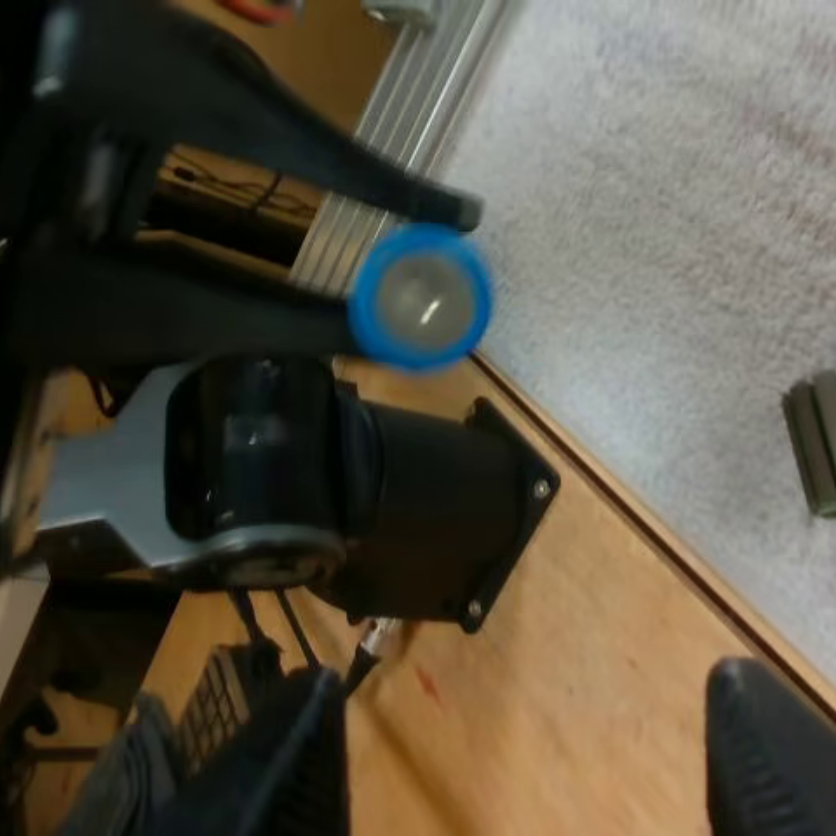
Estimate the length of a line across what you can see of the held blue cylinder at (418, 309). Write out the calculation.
Actual size ≈ 2.5 cm
Opposite edges: (418, 225), (418, 370)
Apparent size = 370 - 225 = 145 px
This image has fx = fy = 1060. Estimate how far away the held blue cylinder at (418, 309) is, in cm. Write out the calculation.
Depth = focal length × actual size / apparent size = 1060 × 2.5 / 145 = 18.3 cm
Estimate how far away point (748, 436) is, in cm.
40.8
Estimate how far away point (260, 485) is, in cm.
41.6
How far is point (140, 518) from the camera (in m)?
0.42
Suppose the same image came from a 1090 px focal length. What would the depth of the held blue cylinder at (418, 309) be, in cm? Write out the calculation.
Depth = focal length × actual size / apparent size = 1090 × 2.5 / 145 = 18.8 cm
